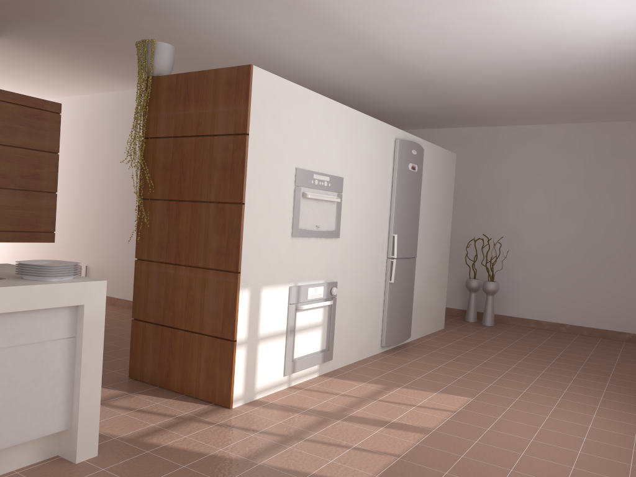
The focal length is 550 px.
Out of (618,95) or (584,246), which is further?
(584,246)

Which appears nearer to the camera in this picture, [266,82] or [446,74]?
[266,82]

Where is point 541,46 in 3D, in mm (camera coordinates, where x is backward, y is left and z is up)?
(-3992, -1618, 1393)

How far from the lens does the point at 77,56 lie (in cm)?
506

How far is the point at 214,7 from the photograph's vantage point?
144 inches

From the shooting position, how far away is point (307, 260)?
380cm

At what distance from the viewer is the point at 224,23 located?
395 cm

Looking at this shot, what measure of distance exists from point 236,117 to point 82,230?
432 cm

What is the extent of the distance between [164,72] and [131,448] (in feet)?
7.55

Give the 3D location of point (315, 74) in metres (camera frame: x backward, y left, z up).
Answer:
(-5.15, 0.02, 1.53)

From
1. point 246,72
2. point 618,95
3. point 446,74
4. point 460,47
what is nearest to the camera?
point 246,72

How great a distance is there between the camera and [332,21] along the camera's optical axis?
3.76 m

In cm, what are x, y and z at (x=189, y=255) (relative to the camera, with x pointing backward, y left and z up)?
(-340, 79, -11)

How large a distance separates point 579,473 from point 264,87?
264 cm

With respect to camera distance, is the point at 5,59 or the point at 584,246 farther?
the point at 584,246

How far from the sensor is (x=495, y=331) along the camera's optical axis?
6310 millimetres

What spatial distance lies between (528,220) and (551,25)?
3608 millimetres

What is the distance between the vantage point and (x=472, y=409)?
3486mm

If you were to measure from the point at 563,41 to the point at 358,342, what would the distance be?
2.72 metres

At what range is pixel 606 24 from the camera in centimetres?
351

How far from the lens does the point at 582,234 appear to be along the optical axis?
21.4ft

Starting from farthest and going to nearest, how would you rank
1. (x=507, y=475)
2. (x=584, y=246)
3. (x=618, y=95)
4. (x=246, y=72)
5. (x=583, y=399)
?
(x=584, y=246)
(x=618, y=95)
(x=583, y=399)
(x=246, y=72)
(x=507, y=475)

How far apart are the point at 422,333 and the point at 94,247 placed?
3.97m
